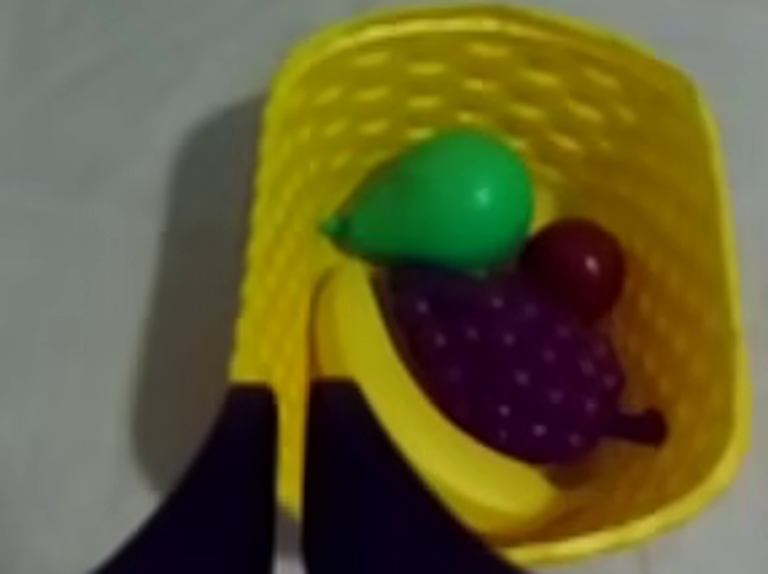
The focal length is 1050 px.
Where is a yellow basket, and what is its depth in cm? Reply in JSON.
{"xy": [494, 36], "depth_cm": 46.5}
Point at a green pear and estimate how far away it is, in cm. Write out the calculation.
Position in the image: (440, 200)
Edges: (361, 188), (535, 206)
Size in the image = √((535 - 361)² + (206 - 188)²) = 175 px
True size ≈ 8.3 cm
Depth = focal length · true size / size in the image = 1050 · 8.3 / 175 = 49.8 cm
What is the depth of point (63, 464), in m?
0.46
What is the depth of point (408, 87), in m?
0.48
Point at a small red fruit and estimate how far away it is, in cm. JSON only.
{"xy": [578, 262], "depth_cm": 45.2}
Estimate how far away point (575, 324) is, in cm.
43.6
